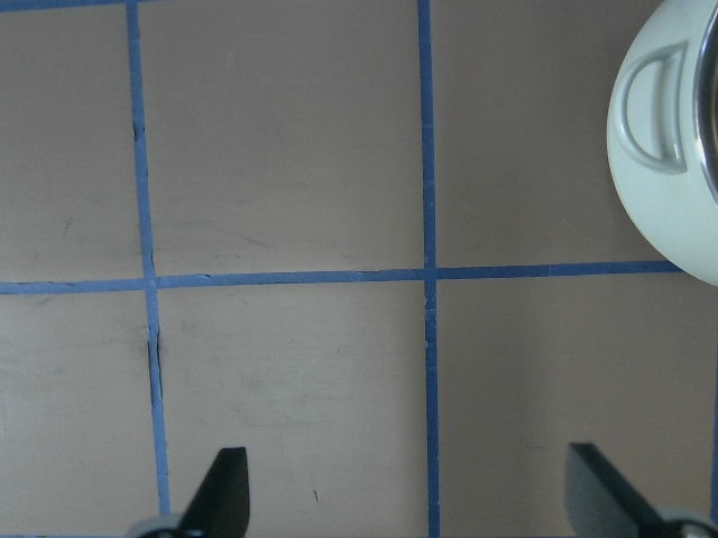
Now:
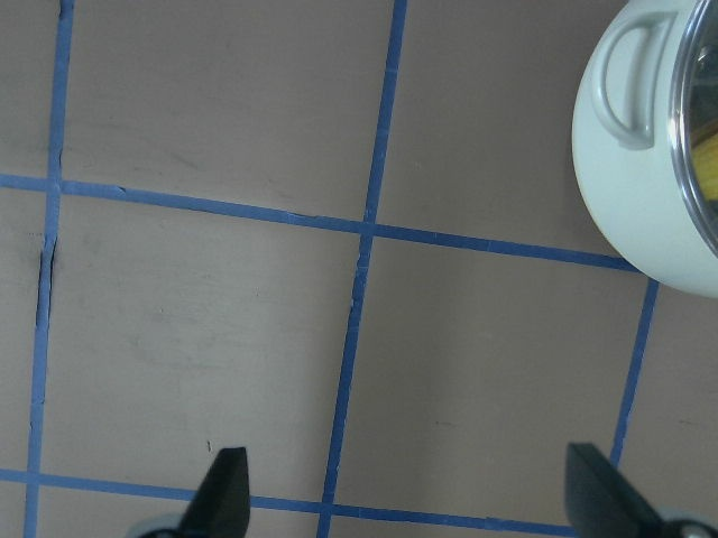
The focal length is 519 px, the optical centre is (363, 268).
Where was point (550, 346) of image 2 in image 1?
[627, 358]
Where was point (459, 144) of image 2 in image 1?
[502, 181]
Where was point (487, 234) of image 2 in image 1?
[544, 261]
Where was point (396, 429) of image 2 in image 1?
[488, 459]
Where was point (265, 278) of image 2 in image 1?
[343, 334]
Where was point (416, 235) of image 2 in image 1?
[476, 273]
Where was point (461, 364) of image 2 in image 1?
[541, 388]
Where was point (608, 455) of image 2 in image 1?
[708, 458]
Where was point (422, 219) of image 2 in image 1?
[479, 256]
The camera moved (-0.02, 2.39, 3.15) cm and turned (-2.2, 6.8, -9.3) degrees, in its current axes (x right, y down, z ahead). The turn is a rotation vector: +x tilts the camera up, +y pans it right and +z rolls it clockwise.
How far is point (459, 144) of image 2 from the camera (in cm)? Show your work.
In image 1: (502, 181)
Lens distortion: small
With the camera's turn undone = (502, 181) rotated by (2.2, -6.8, 9.3) degrees = (452, 181)
Parallax in y = 181 − 144 = 37 px
Pixels from centre = 181 − 268 = -87 px
Depth = (focal length × move down − pixels from centre × move ahead) ÷ parallax = (519 × 2.39 − (-87) × 3.15) ÷ 37 = (1240.41 − (-274.05)) ÷ 37 = 1514.46 ÷ 37 = 40.9 cm
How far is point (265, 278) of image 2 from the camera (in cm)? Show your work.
In image 1: (343, 334)
Lens distortion: small
With the camera's turn undone = (343, 334) rotated by (2.2, -6.8, 9.3) degrees = (272, 305)
Parallax in y = 305 − 278 = 27 px
Pixels from centre = 305 − 268 = 37 px
Depth = (focal length × move down − pixels from centre × move ahead) ÷ parallax = (519 × 2.39 − 37 × 3.15) ÷ 27 = (1240.41 − 116.55) ÷ 27 = 1123.86 ÷ 27 = 41.6 cm
